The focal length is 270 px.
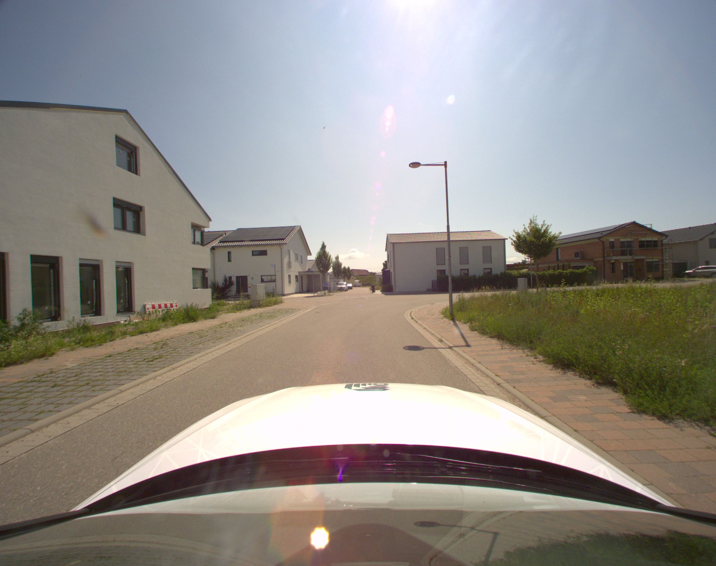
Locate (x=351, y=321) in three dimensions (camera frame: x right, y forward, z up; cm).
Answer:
(-47, 1086, -158)

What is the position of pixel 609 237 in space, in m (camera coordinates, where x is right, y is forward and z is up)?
(32.39, 35.23, 5.71)

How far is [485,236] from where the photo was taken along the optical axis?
1333 inches

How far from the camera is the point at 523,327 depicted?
638 cm

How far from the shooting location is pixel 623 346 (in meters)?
3.95

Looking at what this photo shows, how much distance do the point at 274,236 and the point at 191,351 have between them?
28.3 meters

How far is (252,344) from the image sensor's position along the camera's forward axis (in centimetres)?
672

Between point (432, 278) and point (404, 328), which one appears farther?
point (432, 278)

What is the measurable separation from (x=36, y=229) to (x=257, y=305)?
370 inches

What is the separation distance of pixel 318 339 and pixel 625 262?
46.1 metres

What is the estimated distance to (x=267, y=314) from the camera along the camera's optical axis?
1295cm

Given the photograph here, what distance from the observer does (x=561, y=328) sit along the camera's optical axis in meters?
5.60

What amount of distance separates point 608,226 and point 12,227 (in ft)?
183

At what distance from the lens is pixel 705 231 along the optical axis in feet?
125

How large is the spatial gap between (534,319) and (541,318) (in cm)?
24

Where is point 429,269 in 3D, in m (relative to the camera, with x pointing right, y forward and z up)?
(8.22, 32.89, 1.47)

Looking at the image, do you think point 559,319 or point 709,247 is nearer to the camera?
point 559,319

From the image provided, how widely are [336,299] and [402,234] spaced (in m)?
17.6

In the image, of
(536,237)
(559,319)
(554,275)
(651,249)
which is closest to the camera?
(559,319)

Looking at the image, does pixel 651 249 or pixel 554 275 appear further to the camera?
pixel 651 249

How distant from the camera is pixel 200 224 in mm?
17540

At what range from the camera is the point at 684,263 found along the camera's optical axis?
125ft

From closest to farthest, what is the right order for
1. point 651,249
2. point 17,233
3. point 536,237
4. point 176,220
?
point 17,233
point 176,220
point 536,237
point 651,249
